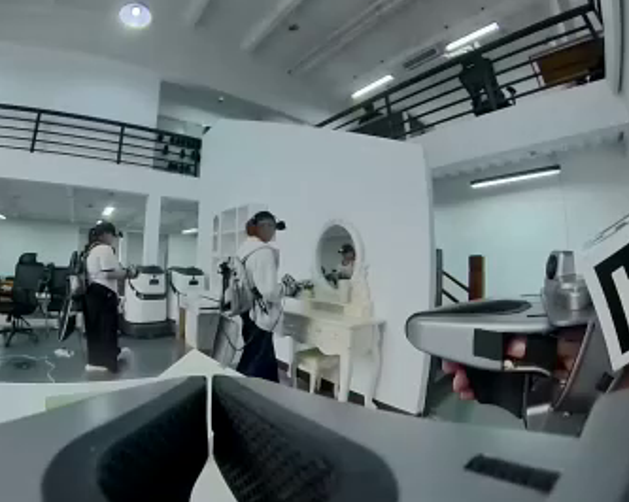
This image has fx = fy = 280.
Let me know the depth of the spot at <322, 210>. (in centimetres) 334.8 centimetres
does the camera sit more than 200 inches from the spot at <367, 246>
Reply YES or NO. NO
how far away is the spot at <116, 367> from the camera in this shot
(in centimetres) 253.5 centimetres
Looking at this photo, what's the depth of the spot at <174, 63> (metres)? 5.443 metres
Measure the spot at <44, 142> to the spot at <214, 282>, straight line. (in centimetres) 423.0 centimetres
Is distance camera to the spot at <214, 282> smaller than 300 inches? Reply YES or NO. YES
